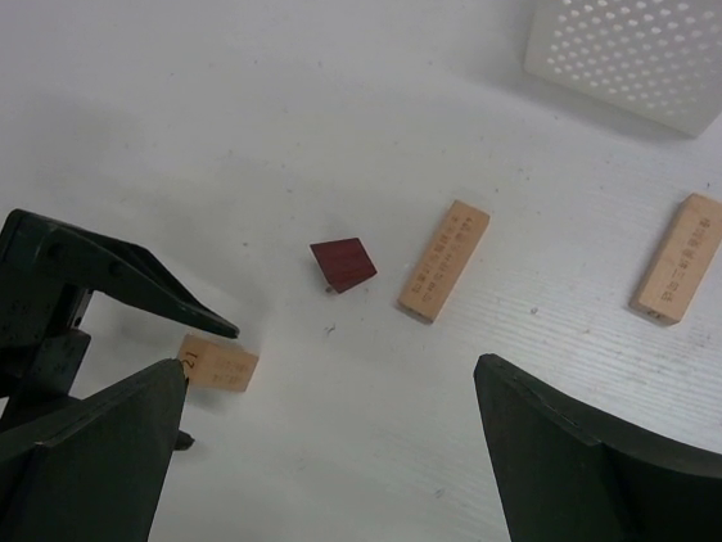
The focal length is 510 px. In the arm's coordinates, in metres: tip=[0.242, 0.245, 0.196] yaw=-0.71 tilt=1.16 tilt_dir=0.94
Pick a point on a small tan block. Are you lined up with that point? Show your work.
Small tan block: at (217, 366)
Going straight down, the gripper lands at: (395, 409)
Gap right in the picture ≈ -0.093 m
Gap up in the picture ≈ 0.022 m
Picture right, in the arm's axes = (cos(yaw), sin(yaw)) = (cos(-0.71), sin(-0.71)) = (0.758, -0.652)
Picture up, in the arm's axes = (-sin(yaw), cos(yaw)) = (0.652, 0.758)
Move = gap right · picture right + gap up · picture up = -0.093 · (0.758, -0.652) + 0.022 · (0.652, 0.758) = (-0.056, 0.077) m
New position = tip + move = (0.242, 0.245) + (-0.056, 0.077) = (0.186, 0.322) m
Distance to move = √((-0.056)² + 0.077²) = 0.095 m
Lined up (within 0.02 m)? 0.095 ≥ 0.02, so no
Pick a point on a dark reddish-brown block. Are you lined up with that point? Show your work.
Dark reddish-brown block: at (346, 263)
Going straight down, the gripper lands at: (395, 409)
Gap right in the picture ≈ -0.026 m
Gap up in the picture ≈ 0.091 m
Picture right, in the arm's axes = (cos(yaw), sin(yaw)) = (cos(-0.71), sin(-0.71)) = (0.758, -0.652)
Picture up, in the arm's axes = (-sin(yaw), cos(yaw)) = (0.652, 0.758)
Move = gap right · picture right + gap up · picture up = -0.026 · (0.758, -0.652) + 0.091 · (0.652, 0.758) = (0.040, 0.086) m
New position = tip + move = (0.242, 0.245) + (0.040, 0.086) = (0.282, 0.331) m
Distance to move = √(0.040² + 0.086²) = 0.095 m
Lined up (within 0.02 m)? 0.095 ≥ 0.02, so no
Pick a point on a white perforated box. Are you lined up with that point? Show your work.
White perforated box: at (668, 55)
Going straight down, the gripper lands at: (395, 409)
Gap right in the picture ≈ 0.161 m
Gap up in the picture ≈ 0.176 m
Picture right, in the arm's axes = (cos(yaw), sin(yaw)) = (cos(-0.71), sin(-0.71)) = (0.758, -0.652)
Picture up, in the arm's axes = (-sin(yaw), cos(yaw)) = (0.652, 0.758)
Move = gap right · picture right + gap up · picture up = 0.161 · (0.758, -0.652) + 0.176 · (0.652, 0.758) = (0.237, 0.028) m
New position = tip + move = (0.242, 0.245) + (0.237, 0.028) = (0.479, 0.273) m
Distance to move = √(0.237² + 0.028²) = 0.239 m
Lined up (within 0.02 m)? 0.239 ≥ 0.02, so no
